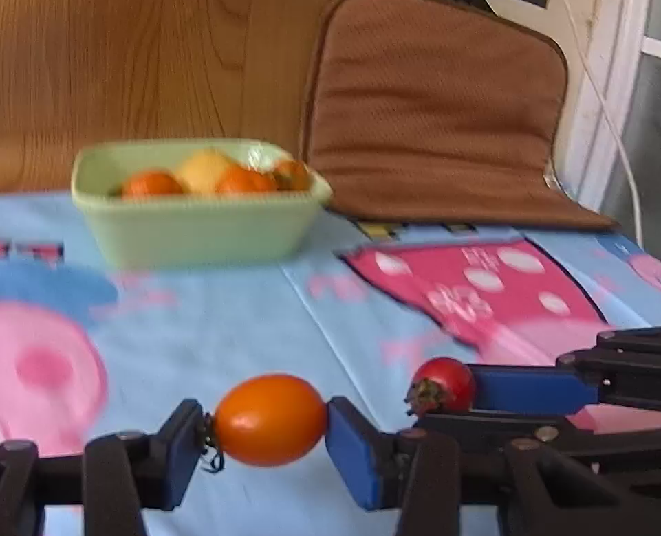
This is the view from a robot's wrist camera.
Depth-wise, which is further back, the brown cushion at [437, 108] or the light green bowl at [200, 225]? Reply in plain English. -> Comparing the light green bowl at [200, 225] and the brown cushion at [437, 108], the more distant object is the brown cushion.
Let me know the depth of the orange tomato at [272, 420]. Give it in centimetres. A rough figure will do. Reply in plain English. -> The orange tomato at [272, 420] sits 14 centimetres from the camera.
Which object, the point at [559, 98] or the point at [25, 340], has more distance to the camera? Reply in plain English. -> Between the point at [559, 98] and the point at [25, 340], the object deeper in the scene is the point at [559, 98].
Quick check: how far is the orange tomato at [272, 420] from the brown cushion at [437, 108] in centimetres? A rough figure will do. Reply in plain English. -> The orange tomato at [272, 420] and the brown cushion at [437, 108] are 52 centimetres apart.
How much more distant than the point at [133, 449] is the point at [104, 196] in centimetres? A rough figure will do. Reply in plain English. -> In this image, the point at [104, 196] is behind the point at [133, 449] by roughly 29 centimetres.
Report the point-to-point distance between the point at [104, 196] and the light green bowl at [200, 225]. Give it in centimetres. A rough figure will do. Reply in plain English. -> distance from the point at [104, 196] to the light green bowl at [200, 225] is roughly 14 centimetres
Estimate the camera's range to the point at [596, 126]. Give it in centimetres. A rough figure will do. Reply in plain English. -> The point at [596, 126] lies at roughly 66 centimetres from the camera.
